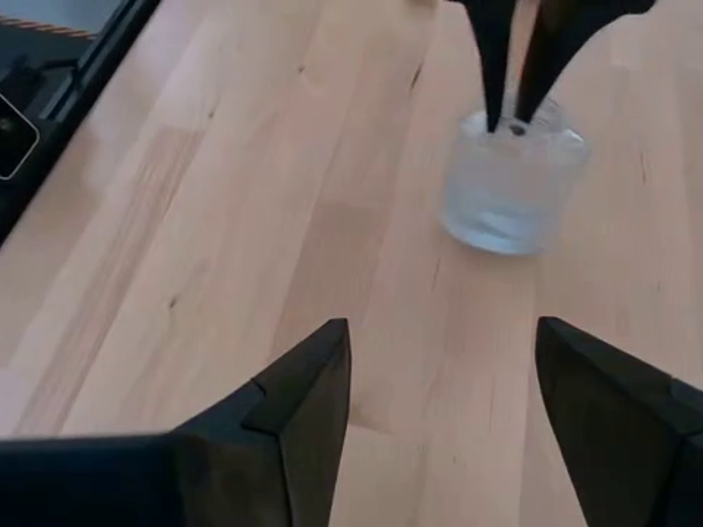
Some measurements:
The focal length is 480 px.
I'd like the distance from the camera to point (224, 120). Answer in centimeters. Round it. 35
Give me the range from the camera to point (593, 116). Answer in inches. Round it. 13
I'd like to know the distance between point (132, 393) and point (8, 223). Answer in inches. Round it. 6
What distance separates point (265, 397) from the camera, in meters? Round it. 0.07
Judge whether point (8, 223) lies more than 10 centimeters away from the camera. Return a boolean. True
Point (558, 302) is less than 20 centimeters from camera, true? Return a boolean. False
